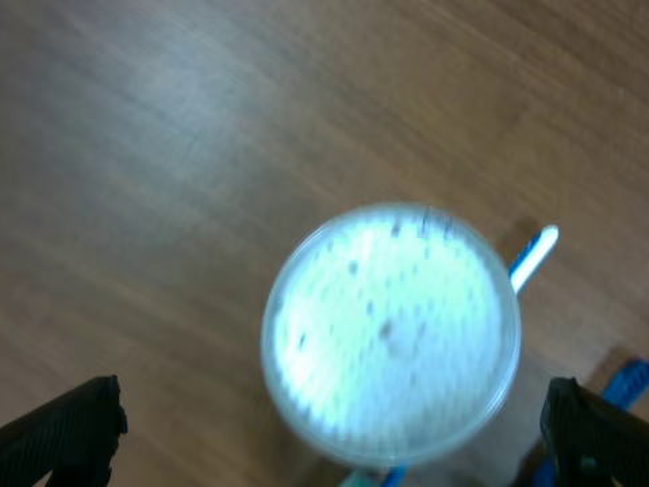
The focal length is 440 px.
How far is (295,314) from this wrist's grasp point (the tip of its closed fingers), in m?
0.04

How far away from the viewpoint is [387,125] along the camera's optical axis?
0.21m

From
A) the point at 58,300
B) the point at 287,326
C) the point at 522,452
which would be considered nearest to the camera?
the point at 287,326

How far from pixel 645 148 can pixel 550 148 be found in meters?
0.05

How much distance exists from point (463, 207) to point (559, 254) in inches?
2.23

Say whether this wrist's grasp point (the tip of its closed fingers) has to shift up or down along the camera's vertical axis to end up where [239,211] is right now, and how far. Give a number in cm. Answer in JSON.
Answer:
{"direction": "up", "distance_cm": 4.9}

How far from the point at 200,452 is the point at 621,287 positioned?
230 millimetres

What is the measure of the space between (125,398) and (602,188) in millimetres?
259

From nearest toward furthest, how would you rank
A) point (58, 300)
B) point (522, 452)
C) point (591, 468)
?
point (591, 468)
point (58, 300)
point (522, 452)

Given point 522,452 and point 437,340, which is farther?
point 522,452

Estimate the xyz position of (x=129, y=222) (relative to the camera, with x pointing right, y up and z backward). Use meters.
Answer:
(-0.091, 0.010, -0.206)

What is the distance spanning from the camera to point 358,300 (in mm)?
135

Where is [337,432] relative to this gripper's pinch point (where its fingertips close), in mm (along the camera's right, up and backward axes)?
(3, -25, -42)

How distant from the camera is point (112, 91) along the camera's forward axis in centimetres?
20.2

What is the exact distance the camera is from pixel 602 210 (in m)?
0.22

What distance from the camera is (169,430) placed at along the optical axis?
0.21m

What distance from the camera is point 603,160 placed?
22.0cm

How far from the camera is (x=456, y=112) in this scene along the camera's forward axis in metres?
0.21

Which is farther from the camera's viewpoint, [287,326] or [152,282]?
[152,282]

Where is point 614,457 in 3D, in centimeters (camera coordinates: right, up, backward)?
(4.8, -3.5, -7.0)

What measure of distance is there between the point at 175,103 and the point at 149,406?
0.14m

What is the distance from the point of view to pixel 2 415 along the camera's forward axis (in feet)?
0.68

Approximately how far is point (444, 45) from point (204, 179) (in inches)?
5.20

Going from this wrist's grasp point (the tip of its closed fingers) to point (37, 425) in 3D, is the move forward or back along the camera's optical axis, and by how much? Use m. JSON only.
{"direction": "back", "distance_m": 0.024}

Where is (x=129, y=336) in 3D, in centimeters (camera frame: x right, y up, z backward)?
(-9.2, -4.4, -20.9)

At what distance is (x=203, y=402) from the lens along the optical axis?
213 mm
